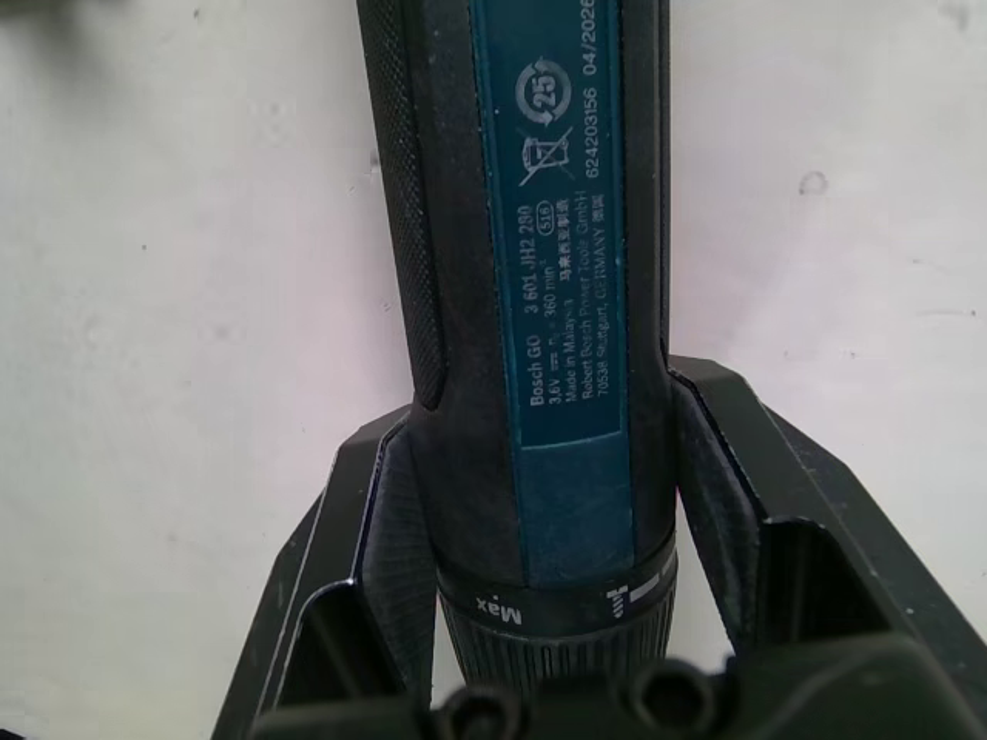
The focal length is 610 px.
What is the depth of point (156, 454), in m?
0.126
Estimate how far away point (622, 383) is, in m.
0.074
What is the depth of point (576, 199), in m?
0.066
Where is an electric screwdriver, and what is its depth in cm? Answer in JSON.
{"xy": [522, 108], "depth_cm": 6.3}
